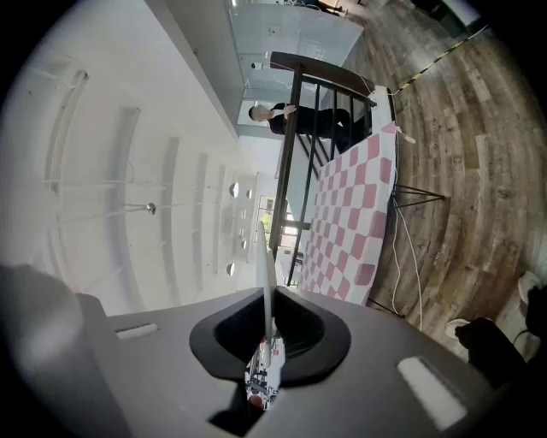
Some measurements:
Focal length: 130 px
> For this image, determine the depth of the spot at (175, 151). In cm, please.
258 centimeters
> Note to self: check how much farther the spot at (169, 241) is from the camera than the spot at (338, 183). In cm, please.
234 centimeters
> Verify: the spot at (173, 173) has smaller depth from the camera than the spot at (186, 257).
yes
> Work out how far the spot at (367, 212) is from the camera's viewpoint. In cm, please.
39 centimeters
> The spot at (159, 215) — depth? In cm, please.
264 centimeters
